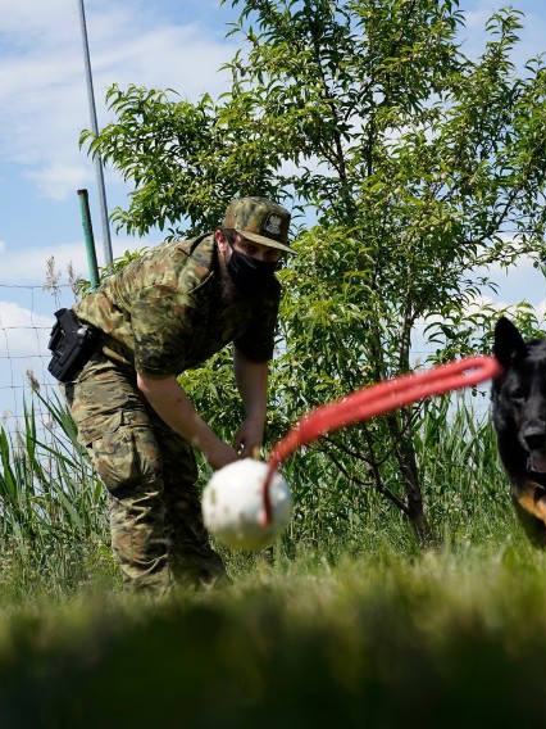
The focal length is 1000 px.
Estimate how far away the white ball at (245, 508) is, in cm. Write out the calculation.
Opposite edges: (248, 458), (248, 554)
Real span: about 29.2 cm
Apparent span = 554 - 458 = 96 px
Depth = focal length * real span / apparent span = 1000 * 29.2 / 96 = 304.2 cm
